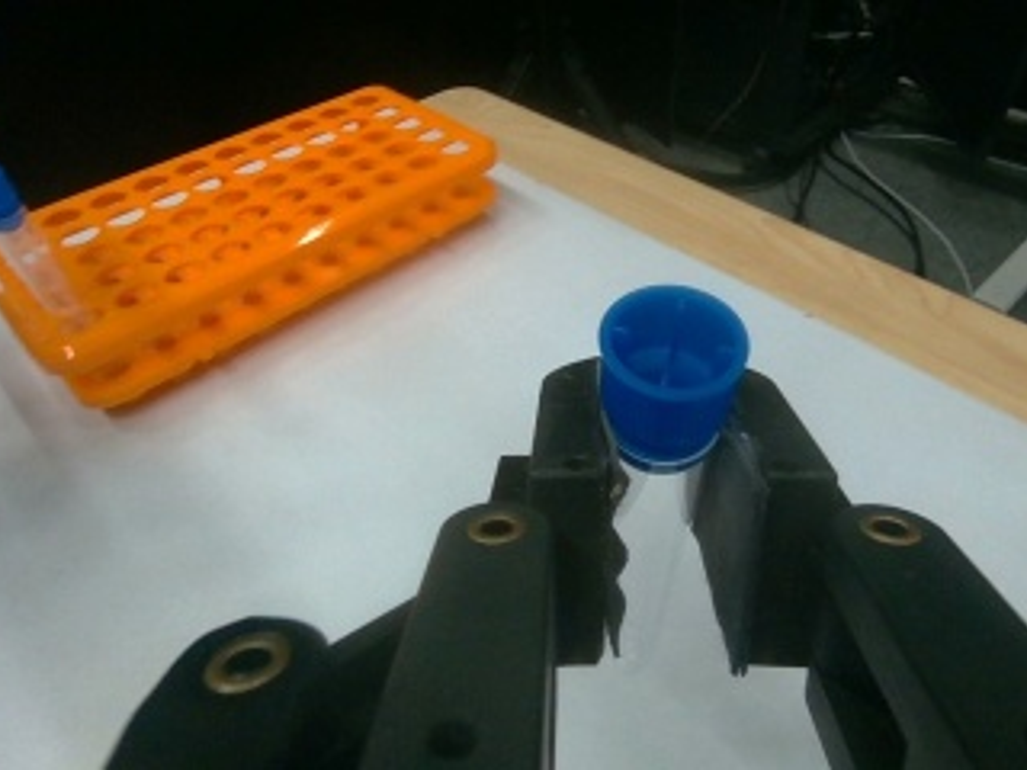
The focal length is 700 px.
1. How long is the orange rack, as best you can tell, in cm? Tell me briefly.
I'd guess 23.7 centimetres.
